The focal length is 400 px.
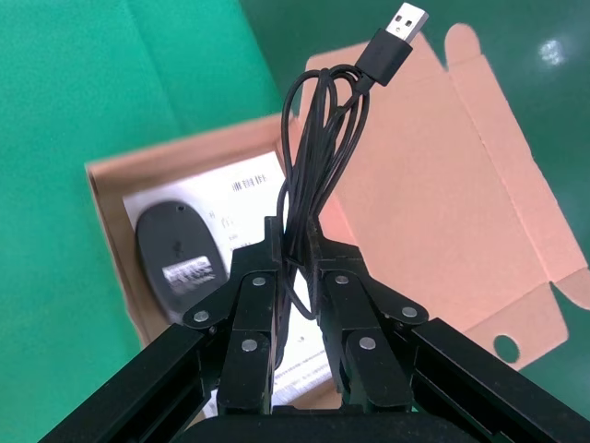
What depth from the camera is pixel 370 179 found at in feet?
1.210

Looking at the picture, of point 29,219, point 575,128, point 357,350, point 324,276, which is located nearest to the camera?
point 357,350

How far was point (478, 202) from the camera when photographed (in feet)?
1.334

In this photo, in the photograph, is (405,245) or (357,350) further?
(405,245)

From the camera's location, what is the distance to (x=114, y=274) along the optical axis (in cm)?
32.0

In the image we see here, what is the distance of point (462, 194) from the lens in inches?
15.80

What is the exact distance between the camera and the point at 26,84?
1.105 ft

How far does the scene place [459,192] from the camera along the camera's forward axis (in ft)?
1.314

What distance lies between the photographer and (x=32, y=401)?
0.900 ft

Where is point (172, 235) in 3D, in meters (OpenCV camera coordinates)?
(-0.101, 0.012, 0.324)

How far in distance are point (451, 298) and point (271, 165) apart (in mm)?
206

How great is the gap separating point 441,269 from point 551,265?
138 millimetres

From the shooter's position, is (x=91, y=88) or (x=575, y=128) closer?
(x=91, y=88)

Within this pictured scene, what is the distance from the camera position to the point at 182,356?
8.5cm

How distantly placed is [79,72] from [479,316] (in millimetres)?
430

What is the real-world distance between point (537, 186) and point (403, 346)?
1.380ft

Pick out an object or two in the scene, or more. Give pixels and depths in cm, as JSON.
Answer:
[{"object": "flap lid", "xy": [445, 203], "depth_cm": 39.1}]

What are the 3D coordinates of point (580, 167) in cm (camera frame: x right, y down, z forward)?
(32.9, -6.2, 48.6)
